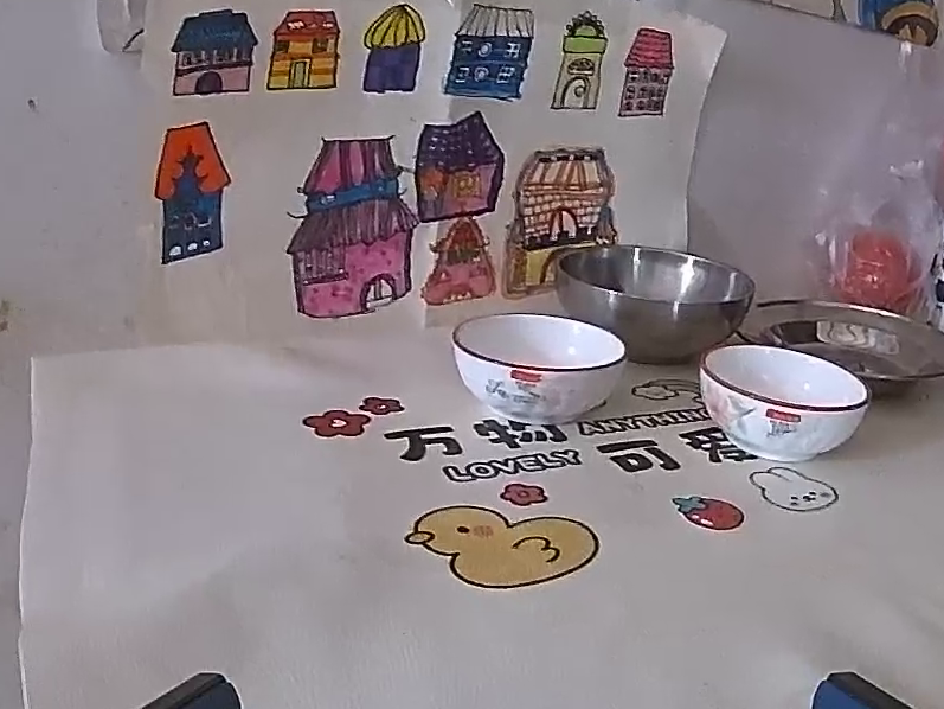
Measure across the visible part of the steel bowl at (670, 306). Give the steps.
Actual size ≈ 11.3 cm
Edges: (556, 292), (743, 318)
Size in the image = sqrt((743 - 556)^2 + (318 - 292)^2) = 189 px
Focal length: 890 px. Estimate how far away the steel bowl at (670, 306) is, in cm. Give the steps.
Distance from the camera = focal length * actual size / size in the image = 890 * 11.3 / 189 = 53.2 cm
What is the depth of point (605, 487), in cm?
38.9
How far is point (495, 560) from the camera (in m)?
0.330
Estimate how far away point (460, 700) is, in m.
0.260
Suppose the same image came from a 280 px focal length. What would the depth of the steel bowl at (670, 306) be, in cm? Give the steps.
Distance from the camera = focal length * actual size / size in the image = 280 * 11.3 / 189 = 16.7 cm
